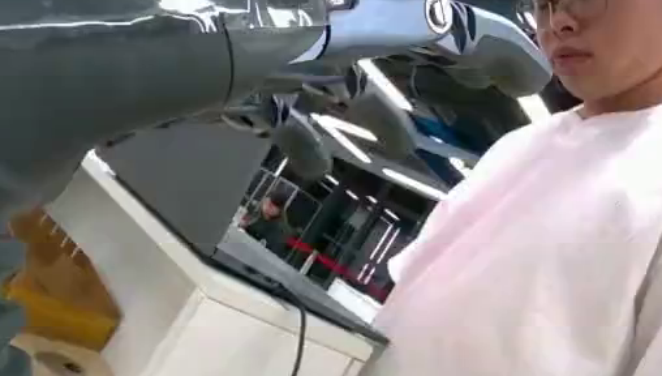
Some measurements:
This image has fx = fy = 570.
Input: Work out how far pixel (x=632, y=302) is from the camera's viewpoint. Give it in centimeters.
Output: Approximately 46.4 cm
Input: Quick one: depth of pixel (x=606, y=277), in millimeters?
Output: Approximately 483 mm
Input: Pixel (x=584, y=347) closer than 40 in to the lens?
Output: Yep
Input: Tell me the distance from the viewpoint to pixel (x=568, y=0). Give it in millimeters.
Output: Approximately 541 mm
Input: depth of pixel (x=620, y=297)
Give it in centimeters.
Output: Approximately 47.0 cm
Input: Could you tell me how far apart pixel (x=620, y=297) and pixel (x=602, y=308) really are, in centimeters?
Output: Approximately 1.9 cm
